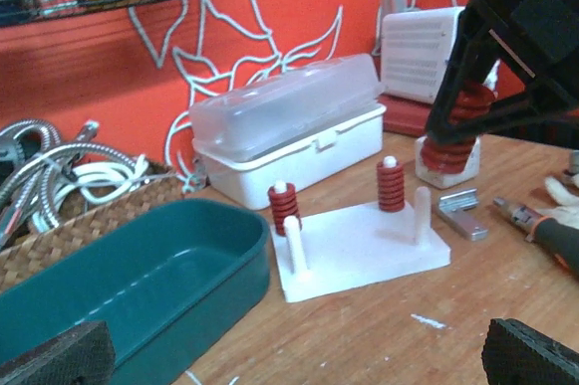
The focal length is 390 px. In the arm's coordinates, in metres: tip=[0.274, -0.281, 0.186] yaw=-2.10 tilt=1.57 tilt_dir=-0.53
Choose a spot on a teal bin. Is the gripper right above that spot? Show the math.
Teal bin: pixel (171, 280)
Going straight down, the gripper lands: below the image
Offset right in the image ≈ -0.158 m
Offset up in the image ≈ 0.260 m
Image right, in the arm's axes = (cos(yaw), sin(yaw)) = (cos(-2.10), sin(-2.10)) = (-0.505, -0.863)
Image up, in the arm's axes = (-sin(yaw), cos(yaw)) = (0.863, -0.505)
Move = offset right × image right + offset up × image up = -0.158 × (-0.505, -0.863) + 0.260 × (0.863, -0.505) = (0.304, 0.005) m
Goal = tip + move = (0.274, -0.281) + (0.304, 0.005) = (0.578, -0.276) m
Distance to move = √(0.304² + 0.005²) = 0.304 m
Lined up (within 0.02 m)? 0.304 ≥ 0.02, so no
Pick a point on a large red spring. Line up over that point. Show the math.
Large red spring: pixel (391, 180)
Going straight down, the gripper lands: below the image
Offset right in the image ≈ 0.086 m
Offset up in the image ≈ 0.315 m
Image right, in the arm's axes = (cos(yaw), sin(yaw)) = (cos(-2.10), sin(-2.10)) = (-0.505, -0.863)
Image up, in the arm's axes = (-sin(yaw), cos(yaw)) = (0.863, -0.505)
Move = offset right × image right + offset up × image up = 0.086 × (-0.505, -0.863) + 0.315 × (0.863, -0.505) = (0.228, -0.233) m
Goal = tip + move = (0.274, -0.281) + (0.228, -0.233) = (0.502, -0.514) m
Distance to move = √(0.228² + (-0.233)²) = 0.326 m
Lined up to begin with (within 0.02 m)? 0.326 ≥ 0.02, so no
